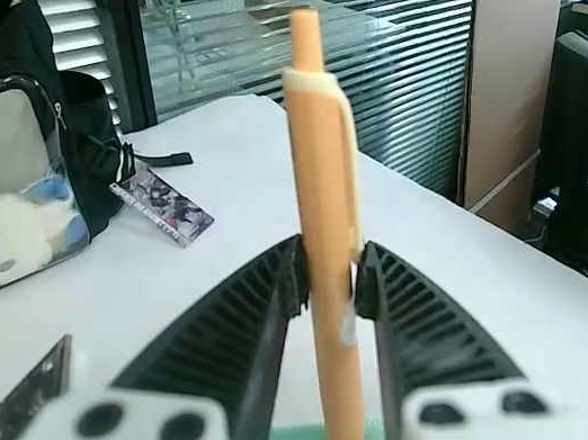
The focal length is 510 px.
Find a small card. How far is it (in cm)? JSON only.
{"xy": [166, 201], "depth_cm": 53.0}
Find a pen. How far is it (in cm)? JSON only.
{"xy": [321, 236], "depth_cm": 12.8}
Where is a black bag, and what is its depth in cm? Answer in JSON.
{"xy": [41, 115], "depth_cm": 42.3}
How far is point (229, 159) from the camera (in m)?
0.652
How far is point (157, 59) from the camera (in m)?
0.704
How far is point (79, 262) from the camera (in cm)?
48.8
